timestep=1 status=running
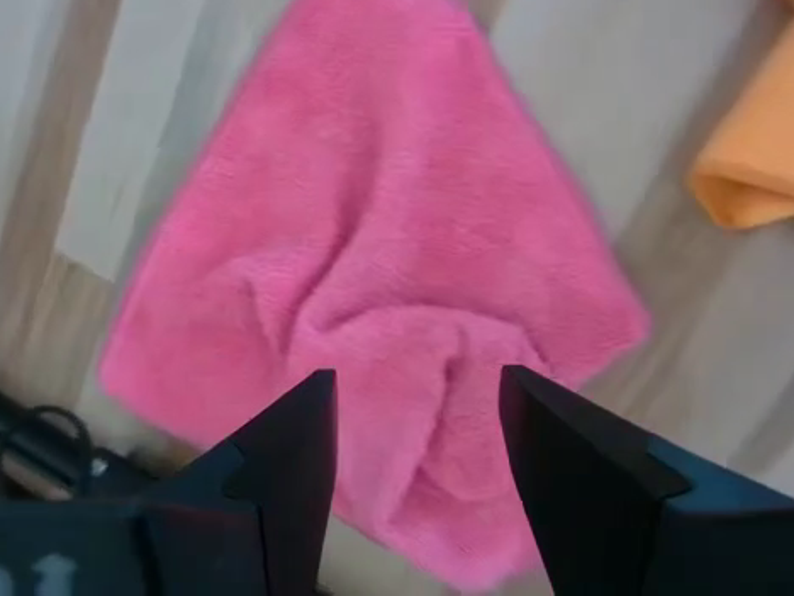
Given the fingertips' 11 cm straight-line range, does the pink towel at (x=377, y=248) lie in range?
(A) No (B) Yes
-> A
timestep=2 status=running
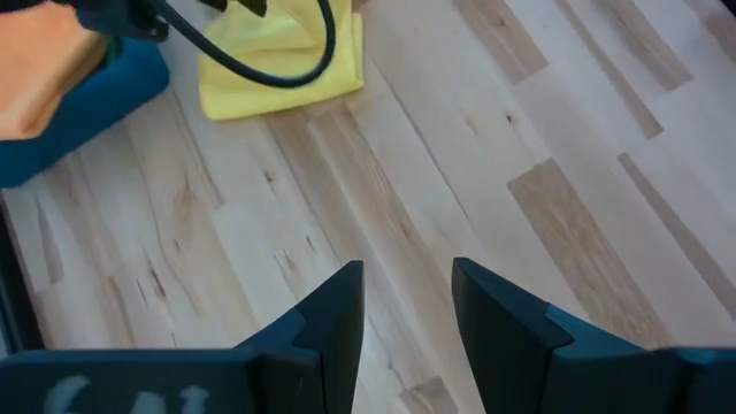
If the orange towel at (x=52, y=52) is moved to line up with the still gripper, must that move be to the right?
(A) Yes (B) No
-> A
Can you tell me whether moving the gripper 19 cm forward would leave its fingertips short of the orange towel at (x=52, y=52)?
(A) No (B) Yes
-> B
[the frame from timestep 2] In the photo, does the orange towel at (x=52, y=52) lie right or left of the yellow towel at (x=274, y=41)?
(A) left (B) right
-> A
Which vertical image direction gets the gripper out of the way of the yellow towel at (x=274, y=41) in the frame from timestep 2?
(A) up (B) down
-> B
